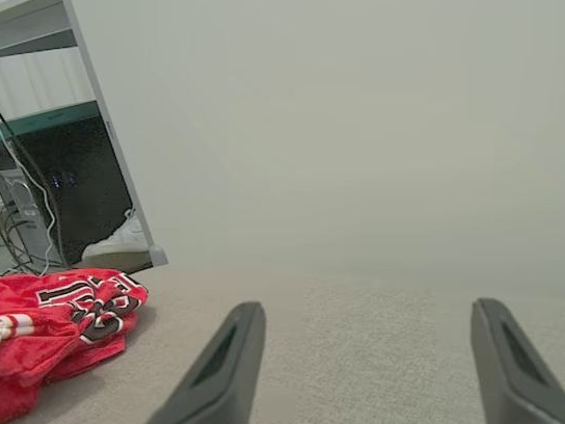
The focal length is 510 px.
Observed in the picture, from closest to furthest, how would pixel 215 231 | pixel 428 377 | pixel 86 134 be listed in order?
1. pixel 428 377
2. pixel 215 231
3. pixel 86 134

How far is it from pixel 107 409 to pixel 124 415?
17 millimetres

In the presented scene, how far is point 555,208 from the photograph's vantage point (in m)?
0.607

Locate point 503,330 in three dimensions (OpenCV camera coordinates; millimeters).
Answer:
(40, 22, 88)

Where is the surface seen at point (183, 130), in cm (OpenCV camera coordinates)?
(-17.4, -14.2, 97.4)

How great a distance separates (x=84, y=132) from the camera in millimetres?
1711

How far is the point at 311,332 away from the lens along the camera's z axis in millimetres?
396

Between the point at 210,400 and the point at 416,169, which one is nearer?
the point at 210,400

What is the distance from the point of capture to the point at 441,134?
2.209 feet

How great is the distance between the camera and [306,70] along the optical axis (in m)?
0.772

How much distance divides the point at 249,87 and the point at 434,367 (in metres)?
0.626

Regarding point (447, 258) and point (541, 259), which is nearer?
point (541, 259)

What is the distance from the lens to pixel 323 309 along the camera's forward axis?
439 mm

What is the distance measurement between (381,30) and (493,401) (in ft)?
2.185

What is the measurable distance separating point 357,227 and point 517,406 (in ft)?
2.422

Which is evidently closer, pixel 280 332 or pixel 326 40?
pixel 280 332

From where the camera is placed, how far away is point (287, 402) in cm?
31.4

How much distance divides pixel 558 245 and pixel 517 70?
0.740 feet

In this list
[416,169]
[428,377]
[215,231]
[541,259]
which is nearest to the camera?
[428,377]

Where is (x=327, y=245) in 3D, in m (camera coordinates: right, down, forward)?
(0.075, 0.058, 0.858)

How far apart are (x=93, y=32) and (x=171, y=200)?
1.071ft

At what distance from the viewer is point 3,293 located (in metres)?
0.450

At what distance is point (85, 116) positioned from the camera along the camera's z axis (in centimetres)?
168.9
